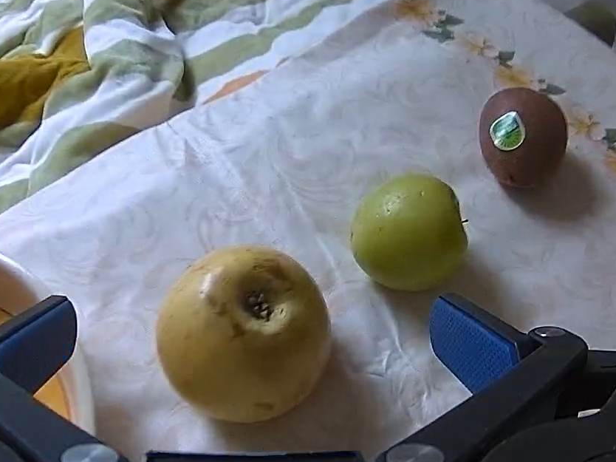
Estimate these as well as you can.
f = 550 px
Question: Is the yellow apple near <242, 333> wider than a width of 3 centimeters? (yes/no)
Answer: yes

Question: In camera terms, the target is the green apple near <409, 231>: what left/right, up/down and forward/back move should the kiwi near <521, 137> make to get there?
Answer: 7.3 centimeters left; 4.3 centimeters down; 3.7 centimeters back

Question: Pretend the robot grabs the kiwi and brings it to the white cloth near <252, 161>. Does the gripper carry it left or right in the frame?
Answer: left

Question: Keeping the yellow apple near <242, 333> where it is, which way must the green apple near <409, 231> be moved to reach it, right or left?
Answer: left

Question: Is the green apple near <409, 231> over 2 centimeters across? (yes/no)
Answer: yes

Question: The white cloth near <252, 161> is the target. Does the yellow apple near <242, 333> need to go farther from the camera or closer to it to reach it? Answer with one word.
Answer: farther

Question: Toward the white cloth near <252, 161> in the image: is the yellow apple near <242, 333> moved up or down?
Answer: up

